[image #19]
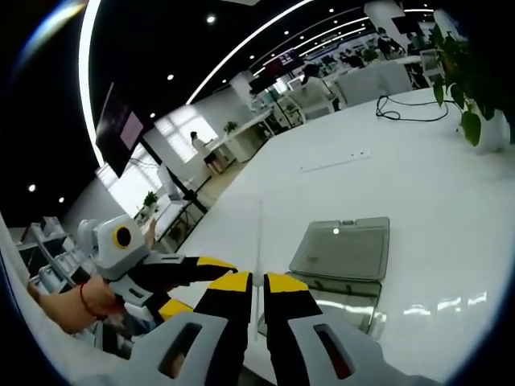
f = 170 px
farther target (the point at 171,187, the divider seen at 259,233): the point at 171,187
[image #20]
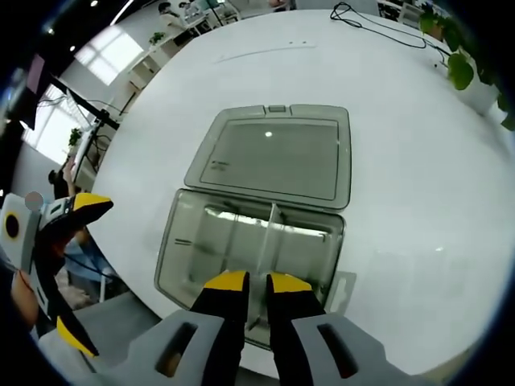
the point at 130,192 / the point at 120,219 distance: 6.5 cm
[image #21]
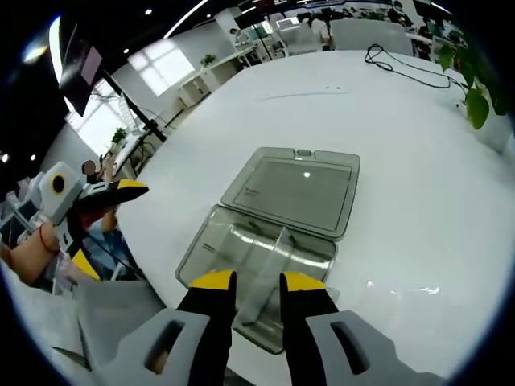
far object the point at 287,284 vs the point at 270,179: the point at 270,179
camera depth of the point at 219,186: 31.2 cm
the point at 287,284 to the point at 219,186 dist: 25.1 cm
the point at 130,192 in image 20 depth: 28.1 cm
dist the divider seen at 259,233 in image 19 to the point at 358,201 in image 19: 26.9 cm
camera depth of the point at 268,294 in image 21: 16.9 cm
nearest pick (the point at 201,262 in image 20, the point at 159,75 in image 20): the point at 201,262 in image 20
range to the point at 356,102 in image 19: 79.7 cm
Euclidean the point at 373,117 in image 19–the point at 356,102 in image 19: 34.8 cm
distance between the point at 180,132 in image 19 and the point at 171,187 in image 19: 471.9 cm
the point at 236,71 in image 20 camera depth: 28.9 cm
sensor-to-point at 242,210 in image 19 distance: 62.9 cm
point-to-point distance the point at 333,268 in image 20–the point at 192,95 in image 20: 40.3 cm
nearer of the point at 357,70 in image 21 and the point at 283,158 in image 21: the point at 283,158 in image 21
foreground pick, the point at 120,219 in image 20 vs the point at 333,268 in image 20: the point at 333,268 in image 20
